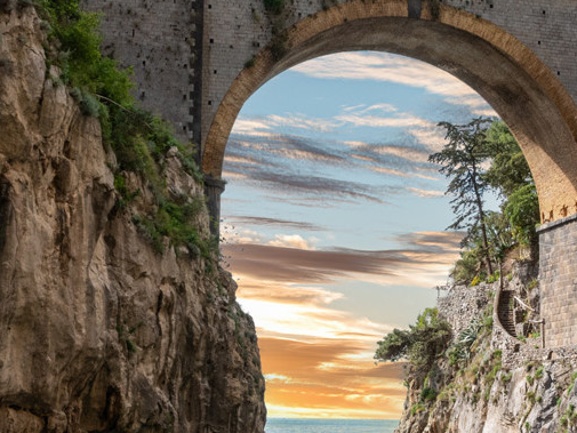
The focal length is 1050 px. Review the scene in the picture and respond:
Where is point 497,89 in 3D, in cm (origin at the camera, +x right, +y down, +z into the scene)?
(653, -395, 3326)

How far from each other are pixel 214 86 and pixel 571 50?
11.2 metres

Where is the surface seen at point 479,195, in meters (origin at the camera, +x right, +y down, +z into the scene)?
(8.33, -0.88, 46.22)

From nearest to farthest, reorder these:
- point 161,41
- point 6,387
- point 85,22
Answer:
point 6,387 → point 85,22 → point 161,41

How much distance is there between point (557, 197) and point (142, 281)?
55.5 ft

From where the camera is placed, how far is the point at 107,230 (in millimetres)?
20191

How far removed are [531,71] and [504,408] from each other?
10.4 metres

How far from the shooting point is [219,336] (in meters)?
23.4

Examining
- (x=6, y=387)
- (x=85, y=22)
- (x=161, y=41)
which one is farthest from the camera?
(x=161, y=41)

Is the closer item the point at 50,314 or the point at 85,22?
the point at 50,314

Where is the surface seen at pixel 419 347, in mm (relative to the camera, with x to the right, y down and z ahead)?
(5139, 5147, 41114)

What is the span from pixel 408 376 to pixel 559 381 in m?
12.4

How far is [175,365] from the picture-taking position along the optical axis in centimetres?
2193

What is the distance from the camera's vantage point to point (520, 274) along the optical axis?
3730 cm

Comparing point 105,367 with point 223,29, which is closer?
point 105,367

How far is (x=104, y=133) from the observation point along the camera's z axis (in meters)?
20.8

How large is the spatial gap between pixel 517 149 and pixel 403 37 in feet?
45.7

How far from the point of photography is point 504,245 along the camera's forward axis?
142ft

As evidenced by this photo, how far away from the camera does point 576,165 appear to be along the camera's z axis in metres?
32.0

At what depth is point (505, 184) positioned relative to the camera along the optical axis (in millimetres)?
44096

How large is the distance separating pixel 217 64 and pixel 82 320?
479 inches

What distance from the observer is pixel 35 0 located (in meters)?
19.1

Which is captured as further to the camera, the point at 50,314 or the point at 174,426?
the point at 174,426
